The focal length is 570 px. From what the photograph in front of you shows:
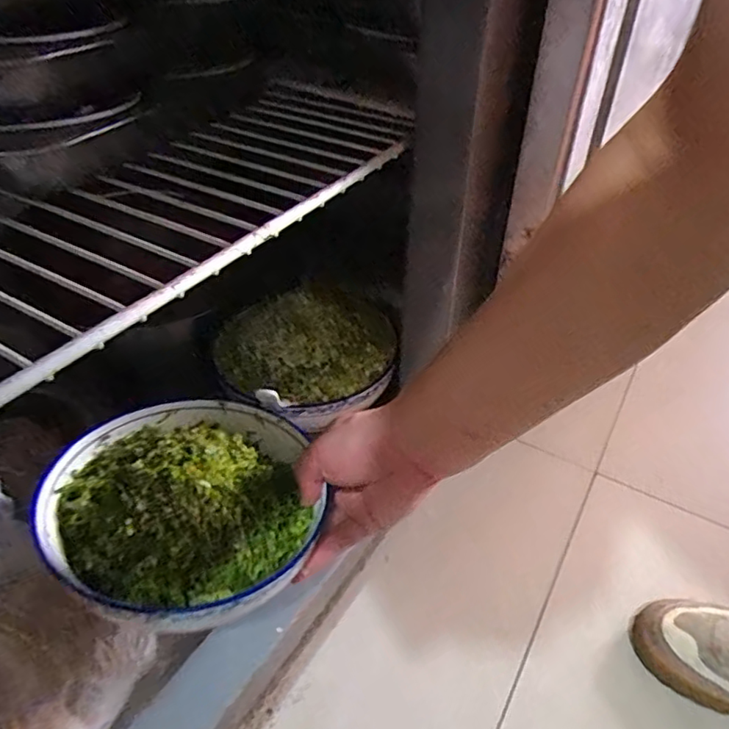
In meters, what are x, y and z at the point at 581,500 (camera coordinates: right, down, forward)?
(0.301, 0.188, 0.779)

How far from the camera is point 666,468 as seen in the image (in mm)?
781

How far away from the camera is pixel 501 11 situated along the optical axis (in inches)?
14.60

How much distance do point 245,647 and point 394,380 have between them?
0.285 metres

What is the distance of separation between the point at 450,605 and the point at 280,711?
8.86 inches

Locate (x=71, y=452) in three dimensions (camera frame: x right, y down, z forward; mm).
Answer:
(-220, 66, 446)

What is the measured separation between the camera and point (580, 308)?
12.55 inches

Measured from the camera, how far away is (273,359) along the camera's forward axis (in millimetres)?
568

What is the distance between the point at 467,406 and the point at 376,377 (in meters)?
0.226

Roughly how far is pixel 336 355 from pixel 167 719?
1.079ft

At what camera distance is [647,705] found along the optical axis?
60.8 centimetres

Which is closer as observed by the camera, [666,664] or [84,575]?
[84,575]

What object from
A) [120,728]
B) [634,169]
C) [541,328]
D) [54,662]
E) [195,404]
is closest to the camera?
[634,169]

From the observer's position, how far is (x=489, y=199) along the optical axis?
462 mm

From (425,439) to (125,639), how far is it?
0.254 meters

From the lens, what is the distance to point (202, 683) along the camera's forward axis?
0.440 metres

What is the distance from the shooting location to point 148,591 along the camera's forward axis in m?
0.376

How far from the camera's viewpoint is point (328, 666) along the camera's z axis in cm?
62.0

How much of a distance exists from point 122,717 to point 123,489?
0.164 meters

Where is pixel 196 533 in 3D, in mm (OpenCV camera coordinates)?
(-113, 114, 395)

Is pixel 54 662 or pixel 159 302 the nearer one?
pixel 159 302

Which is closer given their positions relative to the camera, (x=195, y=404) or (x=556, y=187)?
(x=556, y=187)

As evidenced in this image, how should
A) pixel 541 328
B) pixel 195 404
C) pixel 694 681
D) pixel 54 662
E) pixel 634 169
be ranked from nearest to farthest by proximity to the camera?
pixel 634 169
pixel 541 328
pixel 54 662
pixel 195 404
pixel 694 681
